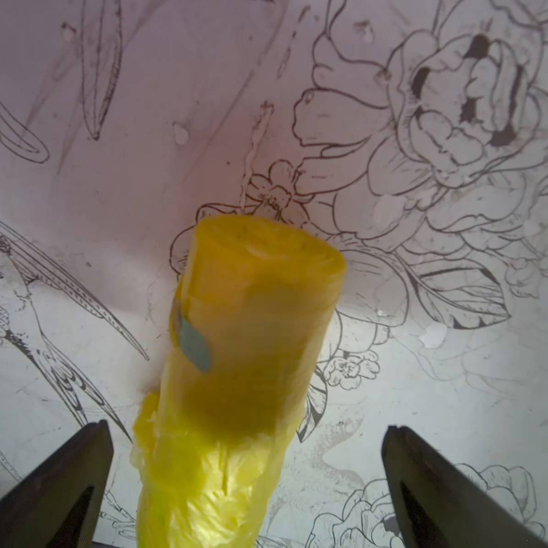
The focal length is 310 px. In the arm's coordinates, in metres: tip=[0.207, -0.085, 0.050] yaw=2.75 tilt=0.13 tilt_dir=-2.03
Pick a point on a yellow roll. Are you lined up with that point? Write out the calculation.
Yellow roll: pixel (262, 280)
Going straight down, the gripper lands at: (250, 442)
Error right in the image ≈ 0.003 m
Error up in the image ≈ 0.051 m
Image right, in the arm's axes = (cos(yaw), sin(yaw)) = (cos(2.75), sin(2.75)) = (-0.924, 0.382)
Image up, in the arm's axes = (-sin(yaw), cos(yaw)) = (-0.382, -0.924)
Move = error right * image right + error up * image up = 0.003 * (-0.924, 0.382) + 0.051 * (-0.382, -0.924) = (-0.022, -0.046) m
Target = tip + move = (0.207, -0.085) + (-0.022, -0.046) = (0.185, -0.131) m
Distance to move = sqrt((-0.022)^2 + (-0.046)^2) = 0.051 m
Lined up (within 0.02 m)? 0.051 >= 0.02, so no
